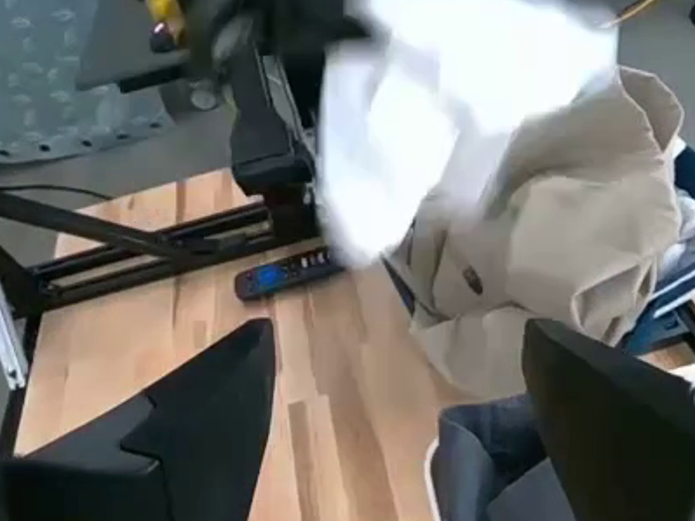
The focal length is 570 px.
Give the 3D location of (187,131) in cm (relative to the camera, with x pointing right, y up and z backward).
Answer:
(-66.7, 53.8, -234.4)

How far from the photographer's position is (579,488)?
8.7cm

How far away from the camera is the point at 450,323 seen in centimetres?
44.6

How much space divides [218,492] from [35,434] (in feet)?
2.241

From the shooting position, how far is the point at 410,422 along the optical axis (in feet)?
1.862

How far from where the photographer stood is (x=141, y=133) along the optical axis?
94.50 inches

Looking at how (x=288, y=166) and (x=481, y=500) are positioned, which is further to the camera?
(x=288, y=166)

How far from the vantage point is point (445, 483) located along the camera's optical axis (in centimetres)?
30.4

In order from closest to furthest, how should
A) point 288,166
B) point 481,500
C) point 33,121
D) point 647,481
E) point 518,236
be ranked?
1. point 647,481
2. point 481,500
3. point 518,236
4. point 288,166
5. point 33,121

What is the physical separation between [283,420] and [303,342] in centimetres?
9.4

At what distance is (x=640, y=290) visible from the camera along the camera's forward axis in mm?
399

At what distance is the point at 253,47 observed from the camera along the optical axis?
33.3cm

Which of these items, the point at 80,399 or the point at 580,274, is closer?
the point at 580,274

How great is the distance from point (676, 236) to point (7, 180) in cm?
262.4

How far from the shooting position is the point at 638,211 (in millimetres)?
384

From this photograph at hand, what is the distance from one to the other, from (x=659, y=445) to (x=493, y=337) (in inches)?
14.33

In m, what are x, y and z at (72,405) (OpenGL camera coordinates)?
(-0.320, -0.168, -0.660)

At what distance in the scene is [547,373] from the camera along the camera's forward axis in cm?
9.6

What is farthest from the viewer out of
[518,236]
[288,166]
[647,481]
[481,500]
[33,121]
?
[33,121]

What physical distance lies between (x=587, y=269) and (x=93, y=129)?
2396mm

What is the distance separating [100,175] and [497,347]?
220.3 centimetres

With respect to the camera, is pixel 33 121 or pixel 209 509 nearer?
pixel 209 509

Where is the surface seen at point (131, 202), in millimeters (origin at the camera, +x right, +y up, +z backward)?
(-327, 88, -856)
